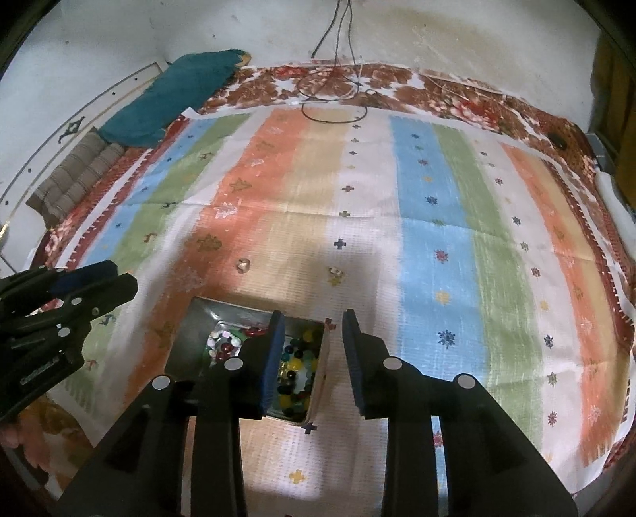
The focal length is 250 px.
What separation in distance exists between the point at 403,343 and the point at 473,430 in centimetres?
20.8

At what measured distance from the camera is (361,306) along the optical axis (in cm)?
27.7

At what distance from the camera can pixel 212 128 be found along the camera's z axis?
57.6 centimetres

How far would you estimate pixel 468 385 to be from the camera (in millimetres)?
63

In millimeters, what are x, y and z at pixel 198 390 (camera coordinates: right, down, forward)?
(-37, 40, 62)

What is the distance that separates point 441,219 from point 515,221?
17.7cm

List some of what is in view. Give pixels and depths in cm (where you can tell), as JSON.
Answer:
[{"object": "open metal tin", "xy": [198, 318], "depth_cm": 23.1}, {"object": "small ring", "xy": [243, 264]}]

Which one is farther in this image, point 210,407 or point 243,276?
point 243,276

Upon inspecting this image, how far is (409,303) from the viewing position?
0.897 ft

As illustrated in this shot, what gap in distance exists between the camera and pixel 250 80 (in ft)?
2.385

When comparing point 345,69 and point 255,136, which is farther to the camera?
point 345,69

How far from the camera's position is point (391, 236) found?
32.7cm

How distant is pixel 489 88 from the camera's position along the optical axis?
0.596 m

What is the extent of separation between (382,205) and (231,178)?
0.277 m

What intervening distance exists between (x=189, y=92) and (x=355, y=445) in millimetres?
1016

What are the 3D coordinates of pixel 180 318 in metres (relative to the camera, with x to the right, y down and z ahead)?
(-0.172, 0.074, 0.269)

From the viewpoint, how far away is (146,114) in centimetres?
56.5

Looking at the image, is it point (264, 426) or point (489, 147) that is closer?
point (264, 426)
